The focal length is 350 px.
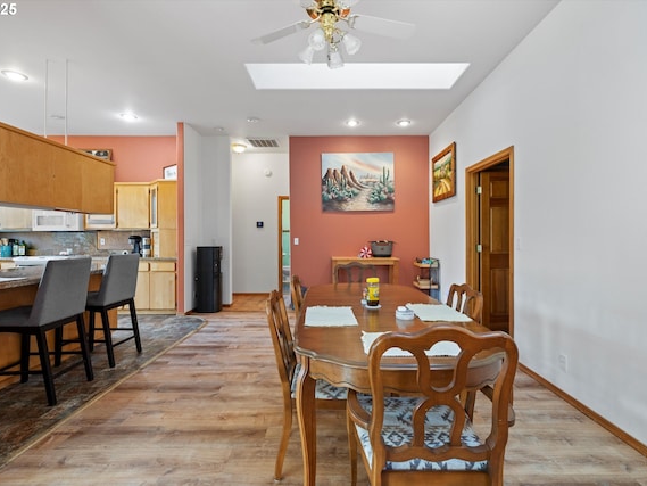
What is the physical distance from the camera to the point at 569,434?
1980 millimetres

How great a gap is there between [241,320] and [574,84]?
4395mm

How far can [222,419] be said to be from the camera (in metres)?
2.22

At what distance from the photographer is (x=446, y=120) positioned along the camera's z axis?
4791 millimetres

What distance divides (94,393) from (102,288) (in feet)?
2.97

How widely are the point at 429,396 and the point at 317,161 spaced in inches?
194

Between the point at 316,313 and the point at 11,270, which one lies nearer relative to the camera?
the point at 316,313

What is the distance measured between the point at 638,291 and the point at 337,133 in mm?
4421

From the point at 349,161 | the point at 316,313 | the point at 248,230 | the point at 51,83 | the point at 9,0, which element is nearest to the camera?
the point at 316,313

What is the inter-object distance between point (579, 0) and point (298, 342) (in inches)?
108

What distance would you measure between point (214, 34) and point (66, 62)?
159 cm

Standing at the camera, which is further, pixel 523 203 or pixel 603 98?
pixel 523 203

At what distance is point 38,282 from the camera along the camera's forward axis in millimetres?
2653

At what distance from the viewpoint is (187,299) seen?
5231mm

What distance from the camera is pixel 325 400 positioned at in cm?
156

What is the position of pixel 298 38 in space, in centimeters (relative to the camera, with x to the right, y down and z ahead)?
(-21, -171, 291)

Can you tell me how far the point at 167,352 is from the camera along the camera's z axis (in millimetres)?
3540

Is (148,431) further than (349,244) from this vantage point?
No

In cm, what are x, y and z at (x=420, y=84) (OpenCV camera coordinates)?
(106, -173, 382)

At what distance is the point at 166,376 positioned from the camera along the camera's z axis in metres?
2.92

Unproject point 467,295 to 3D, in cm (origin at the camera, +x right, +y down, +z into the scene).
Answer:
(86, 31, 206)

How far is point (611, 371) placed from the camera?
1.99 meters

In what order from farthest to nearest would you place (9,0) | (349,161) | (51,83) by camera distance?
(349,161)
(51,83)
(9,0)
